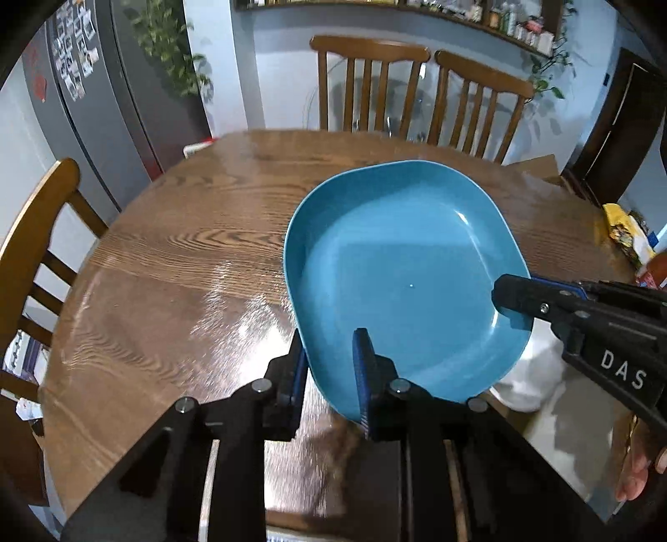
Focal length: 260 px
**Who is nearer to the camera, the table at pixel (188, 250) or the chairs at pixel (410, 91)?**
the table

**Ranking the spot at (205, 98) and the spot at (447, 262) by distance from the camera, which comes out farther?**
the spot at (205, 98)

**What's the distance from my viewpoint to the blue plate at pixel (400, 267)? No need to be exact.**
14cm

